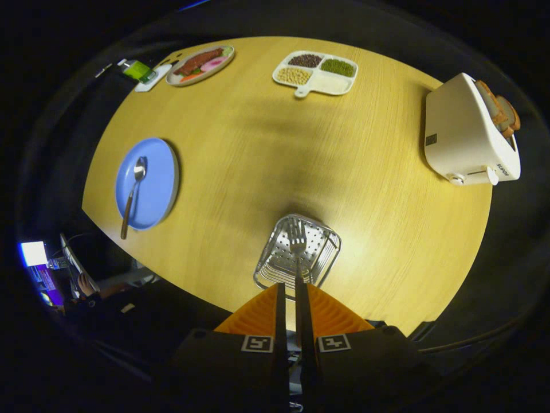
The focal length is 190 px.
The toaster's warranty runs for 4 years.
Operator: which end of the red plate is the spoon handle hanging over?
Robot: The plate with the spoon is blue, not red, and the handle hangs over its lower edge.
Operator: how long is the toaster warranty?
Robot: 4 years
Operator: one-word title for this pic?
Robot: Breakfast
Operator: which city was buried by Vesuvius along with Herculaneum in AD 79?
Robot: Pompeii
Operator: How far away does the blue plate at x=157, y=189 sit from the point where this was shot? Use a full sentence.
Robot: The distance from the camera to the blue plate at x=157, y=189 is 33.2 cm.
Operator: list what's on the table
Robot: There's a toaster with bread, a blue plate with a spoon, a wire basket with a fork, a divided dish of beans, an oval plate of food and a green drink or cup on a white coaster.
